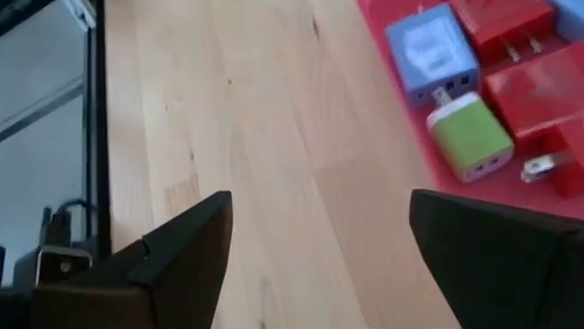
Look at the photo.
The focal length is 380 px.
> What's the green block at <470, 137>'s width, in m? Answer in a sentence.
The true width of the green block at <470, 137> is 0.03 m.
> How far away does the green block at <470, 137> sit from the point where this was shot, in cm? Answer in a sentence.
The green block at <470, 137> lies at roughly 21 cm from the camera.
